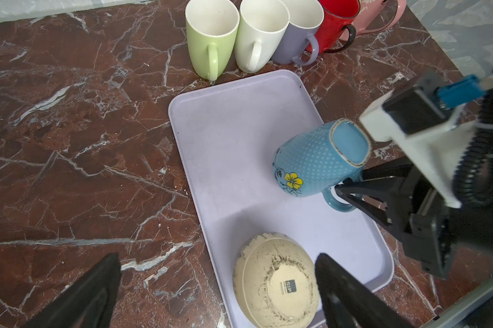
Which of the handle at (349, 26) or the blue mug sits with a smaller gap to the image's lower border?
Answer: the blue mug
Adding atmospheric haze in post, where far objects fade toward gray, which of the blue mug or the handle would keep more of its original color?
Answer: the blue mug
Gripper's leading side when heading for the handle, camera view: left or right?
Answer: right
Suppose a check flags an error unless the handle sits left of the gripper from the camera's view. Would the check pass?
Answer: no
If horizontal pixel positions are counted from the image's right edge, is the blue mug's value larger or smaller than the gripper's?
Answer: smaller
